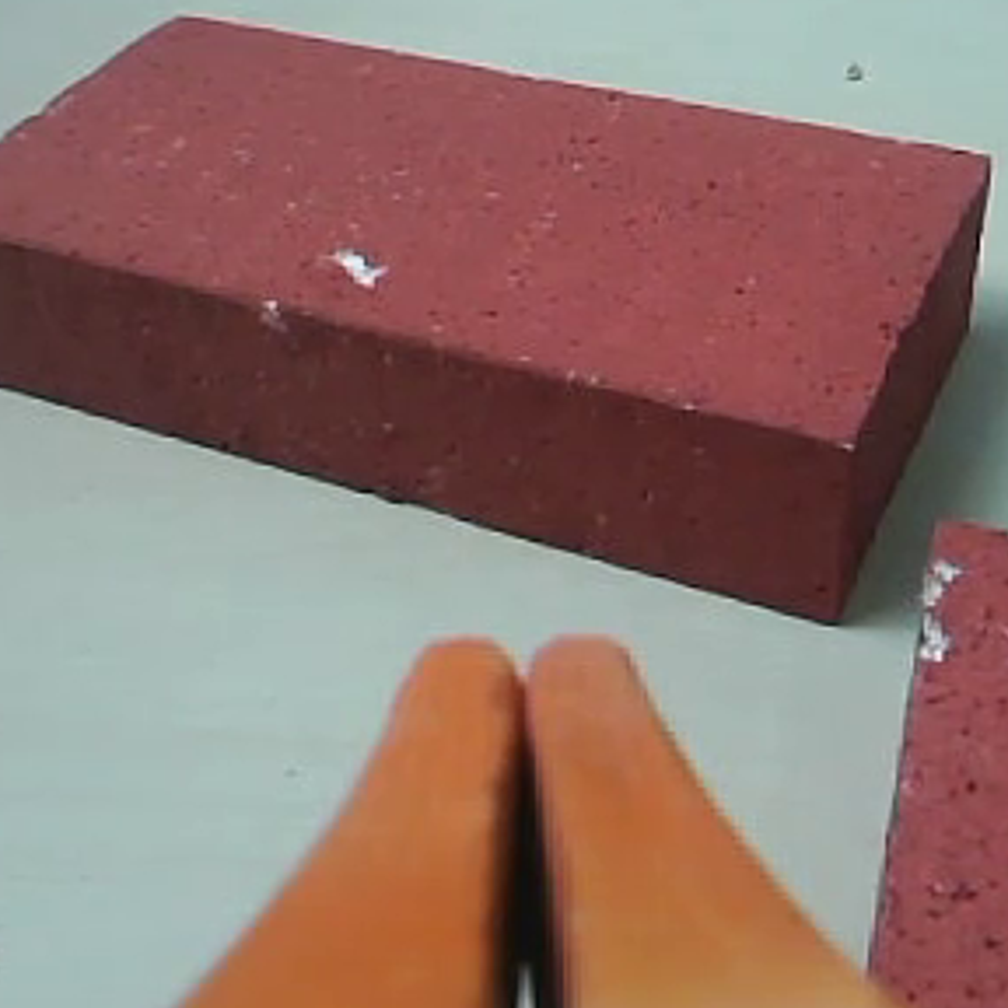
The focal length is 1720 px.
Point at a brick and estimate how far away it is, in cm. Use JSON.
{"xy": [642, 334], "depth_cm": 36.2}
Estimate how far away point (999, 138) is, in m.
0.52
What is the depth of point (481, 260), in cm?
38.8
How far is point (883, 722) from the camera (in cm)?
33.6
